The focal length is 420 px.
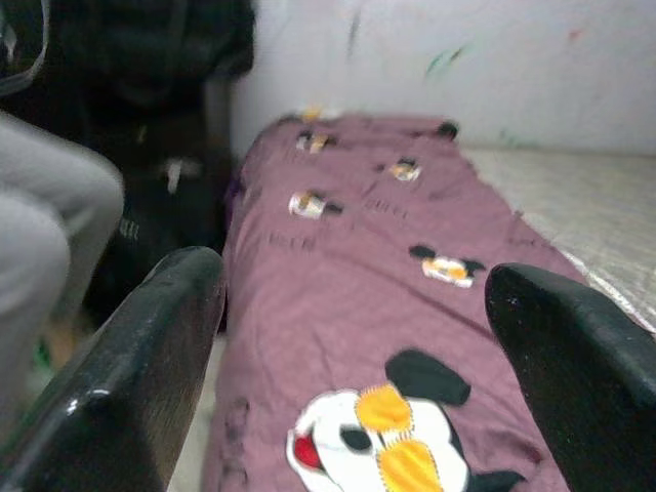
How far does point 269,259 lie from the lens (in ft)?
2.383

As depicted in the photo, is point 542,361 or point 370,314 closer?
point 542,361

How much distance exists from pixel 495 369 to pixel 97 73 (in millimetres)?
977

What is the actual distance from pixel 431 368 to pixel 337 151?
0.786 metres

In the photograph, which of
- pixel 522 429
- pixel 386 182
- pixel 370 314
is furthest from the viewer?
pixel 386 182

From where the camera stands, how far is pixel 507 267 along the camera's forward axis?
0.096 metres

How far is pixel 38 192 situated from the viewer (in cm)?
67.6

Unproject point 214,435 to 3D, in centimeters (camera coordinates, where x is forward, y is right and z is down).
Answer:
(50.3, -13.9, 22.7)

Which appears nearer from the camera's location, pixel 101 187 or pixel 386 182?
pixel 101 187

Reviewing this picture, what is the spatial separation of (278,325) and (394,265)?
0.249m

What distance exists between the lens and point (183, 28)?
88.8cm

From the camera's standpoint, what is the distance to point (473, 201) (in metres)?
0.986

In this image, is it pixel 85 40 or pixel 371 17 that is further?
pixel 371 17

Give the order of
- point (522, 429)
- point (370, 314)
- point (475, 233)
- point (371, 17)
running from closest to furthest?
point (522, 429)
point (370, 314)
point (475, 233)
point (371, 17)

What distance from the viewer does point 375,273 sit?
0.711 m

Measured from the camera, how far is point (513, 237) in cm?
84.9

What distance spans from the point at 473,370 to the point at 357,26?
1.103 meters

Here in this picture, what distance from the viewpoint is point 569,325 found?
71 millimetres

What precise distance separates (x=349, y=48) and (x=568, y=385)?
4.497ft

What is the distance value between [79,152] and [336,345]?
1.877 ft

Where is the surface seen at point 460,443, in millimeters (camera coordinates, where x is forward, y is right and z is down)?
(442, 139, 209)

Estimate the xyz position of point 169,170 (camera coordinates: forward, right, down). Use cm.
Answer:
(105.4, -40.4, -19.2)

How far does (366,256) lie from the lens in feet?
2.475
